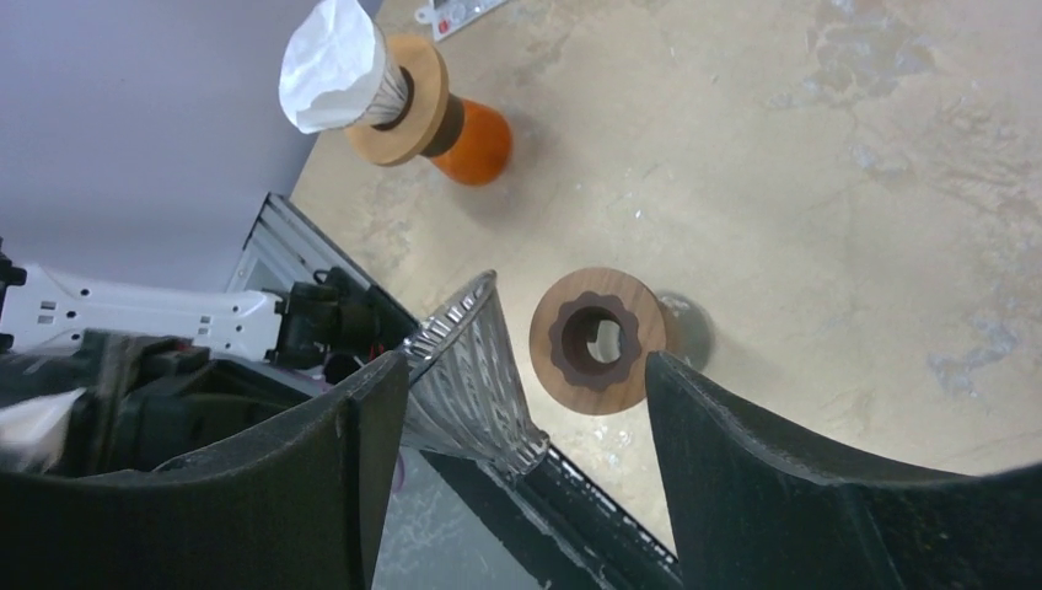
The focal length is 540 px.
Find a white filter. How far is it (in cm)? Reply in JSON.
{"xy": [342, 80], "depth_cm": 40.2}
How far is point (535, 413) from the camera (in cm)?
53.8
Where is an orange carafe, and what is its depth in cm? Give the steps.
Location: (476, 159)
Edges: (458, 182), (494, 109)
Size in the image = √((494 − 458)² + (182 − 109)²) = 81 px
True size ≈ 8.5 cm
Distance from the camera = focal length × true size ÷ size in the image = 540 × 8.5 ÷ 81 = 56.7 cm
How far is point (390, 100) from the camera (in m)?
0.444
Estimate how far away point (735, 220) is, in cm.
45.8
